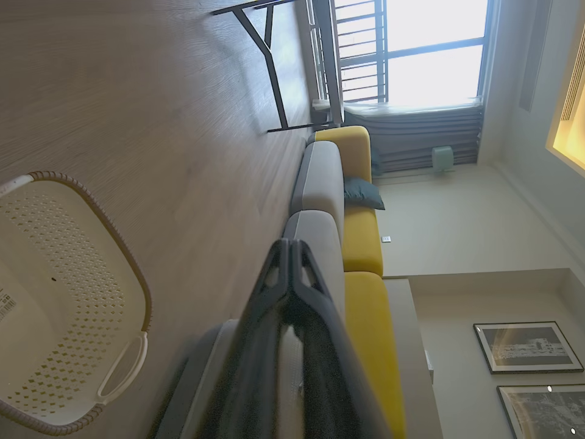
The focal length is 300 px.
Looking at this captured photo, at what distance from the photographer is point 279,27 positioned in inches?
89.93

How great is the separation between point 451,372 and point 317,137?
2.377 m

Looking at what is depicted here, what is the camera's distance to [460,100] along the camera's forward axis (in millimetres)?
3589

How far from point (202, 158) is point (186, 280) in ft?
1.361

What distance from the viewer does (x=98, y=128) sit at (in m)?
0.617

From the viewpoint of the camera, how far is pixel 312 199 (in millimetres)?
2104

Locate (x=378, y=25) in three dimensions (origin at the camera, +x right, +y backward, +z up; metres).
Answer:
(0.985, -3.317, 2.249)

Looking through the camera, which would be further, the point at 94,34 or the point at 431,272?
the point at 431,272

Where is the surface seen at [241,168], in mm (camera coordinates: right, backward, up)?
(-233, -1352, 233)

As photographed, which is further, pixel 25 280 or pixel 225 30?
pixel 225 30

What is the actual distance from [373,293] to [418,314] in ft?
2.682

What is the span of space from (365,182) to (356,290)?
53.27 inches

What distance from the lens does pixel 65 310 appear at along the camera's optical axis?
1.641 ft

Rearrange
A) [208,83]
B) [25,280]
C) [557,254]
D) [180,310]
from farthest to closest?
[557,254] > [208,83] > [180,310] > [25,280]

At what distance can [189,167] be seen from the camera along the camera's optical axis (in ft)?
3.093

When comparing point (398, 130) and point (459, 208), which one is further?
point (398, 130)

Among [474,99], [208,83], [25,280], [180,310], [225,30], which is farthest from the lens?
[474,99]

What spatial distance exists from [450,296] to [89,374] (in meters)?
2.847

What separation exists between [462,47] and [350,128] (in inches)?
69.82

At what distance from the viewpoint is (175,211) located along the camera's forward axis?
858mm

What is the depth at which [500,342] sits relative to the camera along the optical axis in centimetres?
226.9

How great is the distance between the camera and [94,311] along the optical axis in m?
0.505

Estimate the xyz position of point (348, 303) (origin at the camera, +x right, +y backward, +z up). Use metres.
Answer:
(0.376, -2.036, -0.569)
